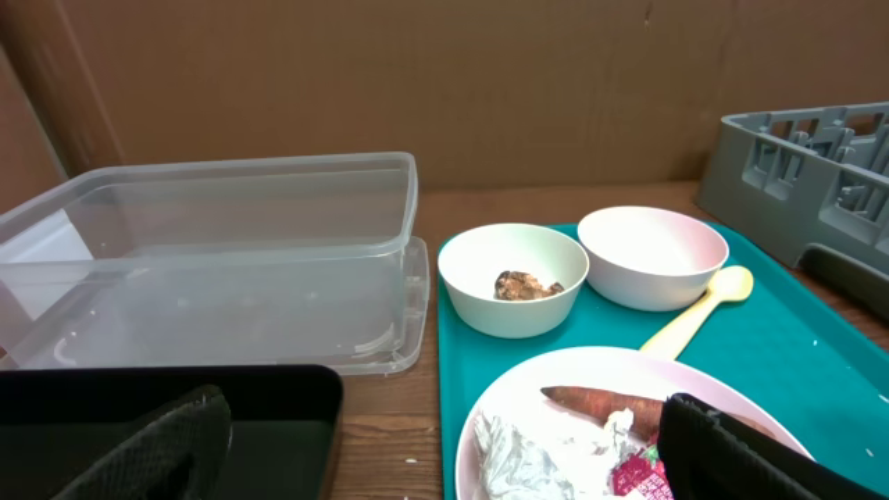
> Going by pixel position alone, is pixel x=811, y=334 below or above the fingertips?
Above.
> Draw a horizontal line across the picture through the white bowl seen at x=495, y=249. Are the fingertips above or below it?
Below.
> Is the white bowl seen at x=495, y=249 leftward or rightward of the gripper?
Right.
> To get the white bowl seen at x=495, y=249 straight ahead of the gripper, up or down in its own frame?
Down.
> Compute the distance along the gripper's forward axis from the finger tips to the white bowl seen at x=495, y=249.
11.5 inches.
